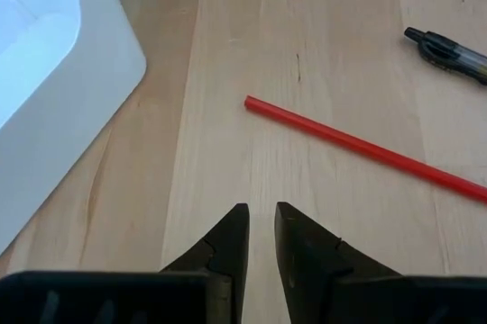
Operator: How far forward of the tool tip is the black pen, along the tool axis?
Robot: roughly 8.3 centimeters
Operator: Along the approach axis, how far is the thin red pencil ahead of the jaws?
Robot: roughly 3.5 centimeters
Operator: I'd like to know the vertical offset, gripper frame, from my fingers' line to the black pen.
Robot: up 6.0 centimeters
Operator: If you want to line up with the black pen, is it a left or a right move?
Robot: right
